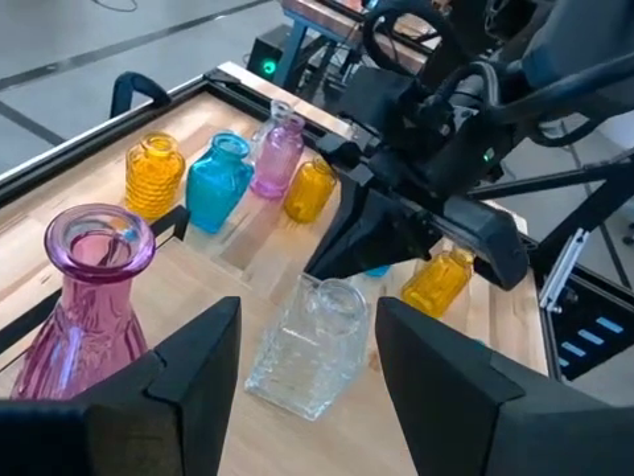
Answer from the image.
Lateral shift needed to align the end effector with the flared lip @ [91, 271]?
6.6 cm to the left, approximately.
How much reach is still needed along the approach axis to get level with the flared lip @ [91, 271]?
2.2 cm along the approach axis.
